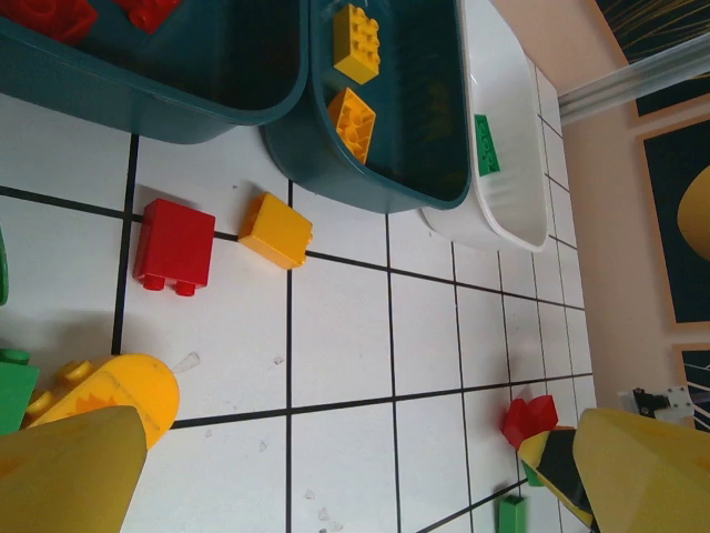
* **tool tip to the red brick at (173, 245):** 15.4 cm.
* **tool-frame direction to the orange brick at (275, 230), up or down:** Down.
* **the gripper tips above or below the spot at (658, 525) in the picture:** Above.
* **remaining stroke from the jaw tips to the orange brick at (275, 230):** 17.3 cm.
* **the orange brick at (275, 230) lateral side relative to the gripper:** Left.
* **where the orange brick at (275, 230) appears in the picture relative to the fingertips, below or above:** Above.
